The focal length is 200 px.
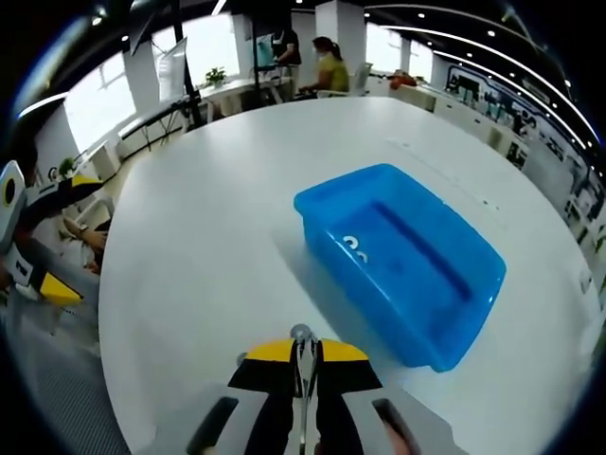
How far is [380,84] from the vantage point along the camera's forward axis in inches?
82.53

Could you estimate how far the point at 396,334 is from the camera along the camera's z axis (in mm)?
113

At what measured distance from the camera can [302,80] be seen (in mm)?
1675

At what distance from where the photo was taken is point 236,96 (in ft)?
6.596

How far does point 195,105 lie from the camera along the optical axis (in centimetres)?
58.2

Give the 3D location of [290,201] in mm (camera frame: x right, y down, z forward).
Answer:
(-18, -50, 238)

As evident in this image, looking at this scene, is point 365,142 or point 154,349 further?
point 365,142

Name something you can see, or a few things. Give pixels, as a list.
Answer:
- tweezers (301, 380)

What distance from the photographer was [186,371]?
11.9 centimetres

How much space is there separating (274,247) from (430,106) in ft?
13.185

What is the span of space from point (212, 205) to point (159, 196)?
134mm

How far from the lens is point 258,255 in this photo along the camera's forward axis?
7.52 inches

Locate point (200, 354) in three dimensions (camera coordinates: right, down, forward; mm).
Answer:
(-87, 92, 130)

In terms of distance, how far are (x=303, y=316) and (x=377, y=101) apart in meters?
0.867

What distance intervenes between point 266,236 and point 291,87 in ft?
7.511

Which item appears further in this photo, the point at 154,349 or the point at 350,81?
the point at 350,81

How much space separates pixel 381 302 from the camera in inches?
4.46
